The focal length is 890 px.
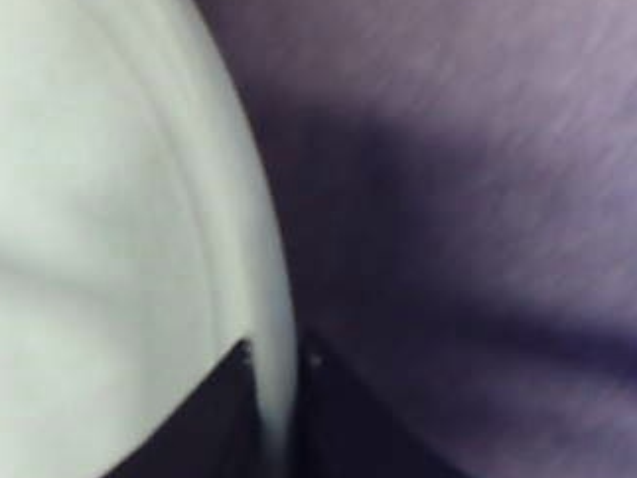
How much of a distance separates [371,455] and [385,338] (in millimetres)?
62

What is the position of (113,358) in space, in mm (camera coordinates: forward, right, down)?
(166, -38, 22)

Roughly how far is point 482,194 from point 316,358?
0.042 meters

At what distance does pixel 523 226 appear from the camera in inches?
5.64

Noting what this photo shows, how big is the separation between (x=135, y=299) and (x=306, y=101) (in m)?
0.047

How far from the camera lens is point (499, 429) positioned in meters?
0.152

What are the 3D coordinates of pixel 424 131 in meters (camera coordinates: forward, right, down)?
(0.146, 0.017, -0.018)

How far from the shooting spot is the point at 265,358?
12.0 cm

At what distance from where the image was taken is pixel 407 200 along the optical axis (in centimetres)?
14.9

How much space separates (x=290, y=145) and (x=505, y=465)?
2.54 inches

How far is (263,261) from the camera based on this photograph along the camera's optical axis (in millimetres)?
134

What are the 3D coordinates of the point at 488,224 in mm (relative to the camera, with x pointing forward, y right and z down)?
(145, 27, -2)

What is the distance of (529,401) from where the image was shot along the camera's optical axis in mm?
148

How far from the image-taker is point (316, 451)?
0.325 feet

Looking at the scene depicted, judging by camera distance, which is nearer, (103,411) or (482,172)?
(482,172)

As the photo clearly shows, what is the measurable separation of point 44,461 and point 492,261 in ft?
0.314

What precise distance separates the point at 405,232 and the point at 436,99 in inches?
0.89

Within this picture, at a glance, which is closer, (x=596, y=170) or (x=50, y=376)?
(x=596, y=170)

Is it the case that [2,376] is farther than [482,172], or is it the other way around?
[2,376]

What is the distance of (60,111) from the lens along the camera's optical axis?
16.0 centimetres

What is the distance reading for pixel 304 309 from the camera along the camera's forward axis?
16.2cm
